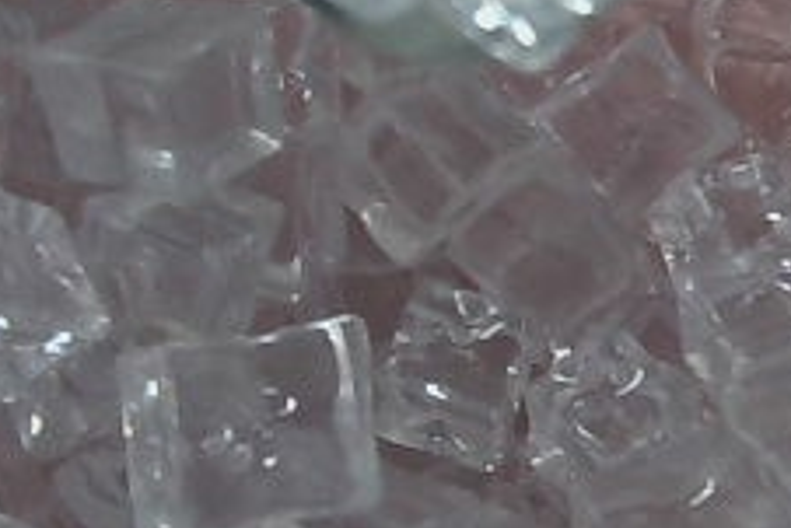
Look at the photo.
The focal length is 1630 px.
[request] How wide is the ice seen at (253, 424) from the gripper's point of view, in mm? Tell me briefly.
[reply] The physical width of the ice seen at (253, 424) comes out to 28 millimetres.
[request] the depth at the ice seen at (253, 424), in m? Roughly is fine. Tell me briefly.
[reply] Measured from the camera, the ice seen at (253, 424) is 0.19 metres away.
